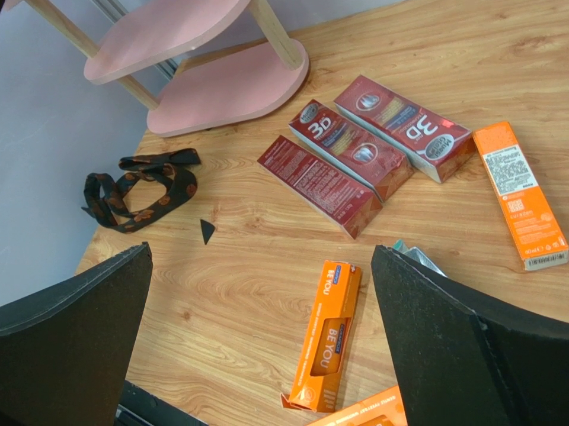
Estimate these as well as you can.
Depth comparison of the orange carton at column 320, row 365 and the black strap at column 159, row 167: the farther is the black strap.
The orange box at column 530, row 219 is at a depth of 35.5 centimeters.
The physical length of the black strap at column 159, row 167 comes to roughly 24.6 centimeters.
